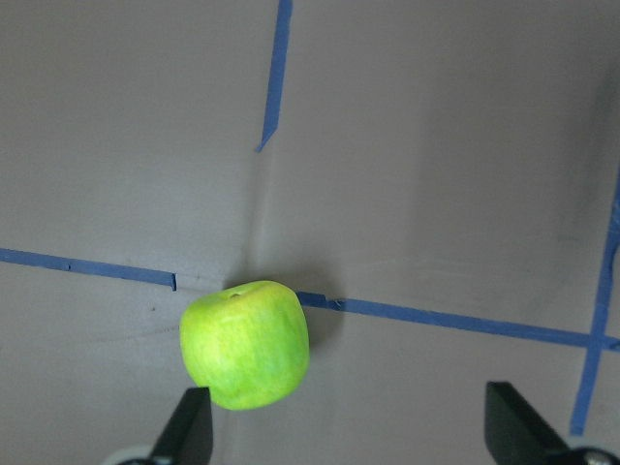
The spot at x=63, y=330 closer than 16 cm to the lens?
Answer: no
